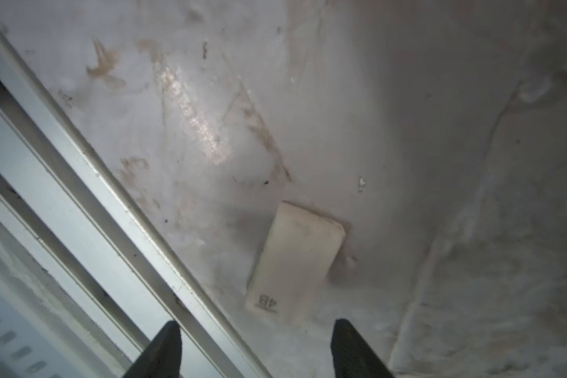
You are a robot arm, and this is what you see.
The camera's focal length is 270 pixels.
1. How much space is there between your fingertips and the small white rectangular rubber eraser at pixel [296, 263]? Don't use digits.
One inch.
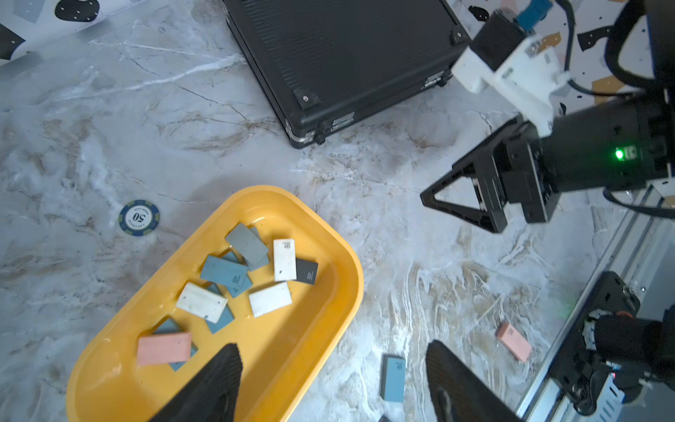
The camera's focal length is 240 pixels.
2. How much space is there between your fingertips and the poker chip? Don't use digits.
Eleven inches.
